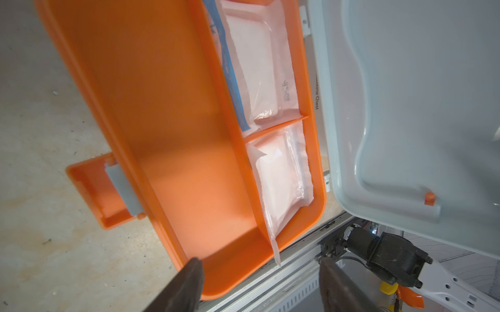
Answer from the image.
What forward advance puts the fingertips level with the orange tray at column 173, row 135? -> Something like 6.8cm.
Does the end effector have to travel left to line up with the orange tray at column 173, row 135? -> yes
